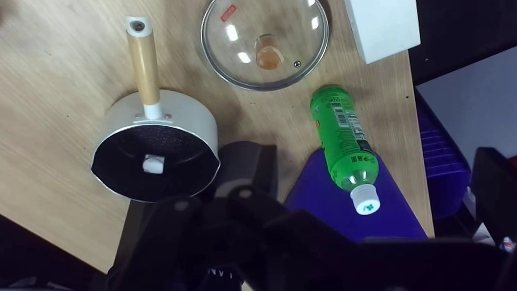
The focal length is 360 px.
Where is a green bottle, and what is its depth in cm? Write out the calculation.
Pixel: (351, 158)
Edge pixels: (326, 158), (367, 141)
Apparent span = sqrt((367 - 326)^2 + (158 - 141)^2) = 44 px
Actual span ≈ 5.9 cm
Depth = focal length * actual span / apparent span = 360 * 5.9 / 44 = 48.3 cm
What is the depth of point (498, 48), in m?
1.548
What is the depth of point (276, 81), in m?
0.541
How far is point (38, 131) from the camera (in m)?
0.520
